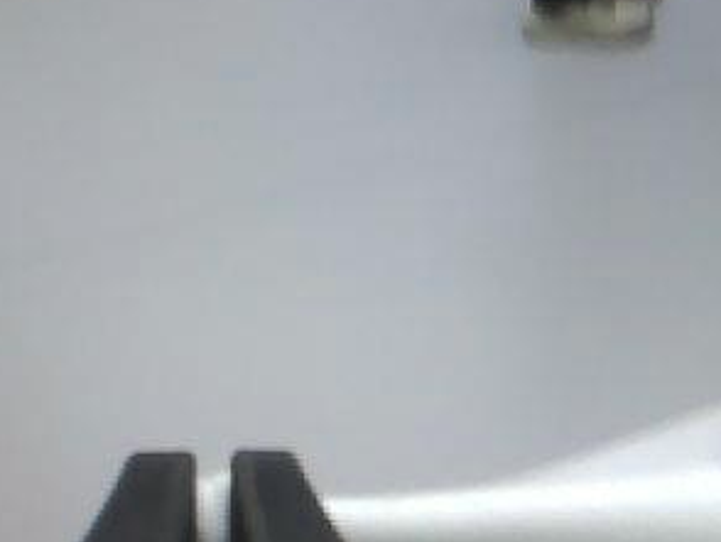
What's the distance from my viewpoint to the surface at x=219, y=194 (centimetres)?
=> 217 cm.
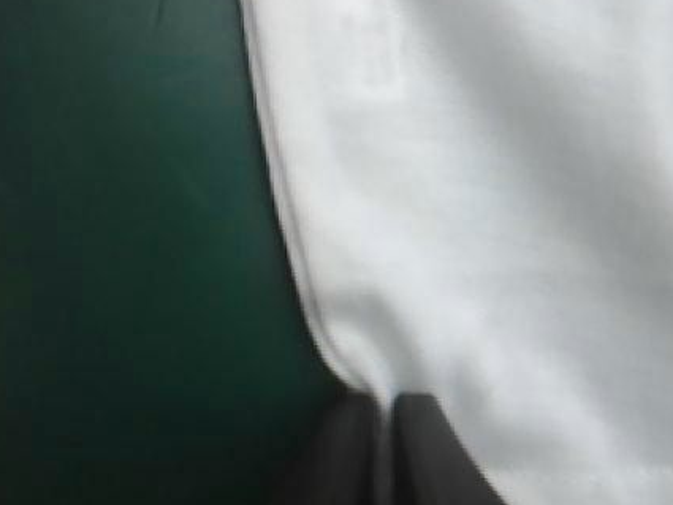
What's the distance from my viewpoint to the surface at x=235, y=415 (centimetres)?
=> 11 cm.
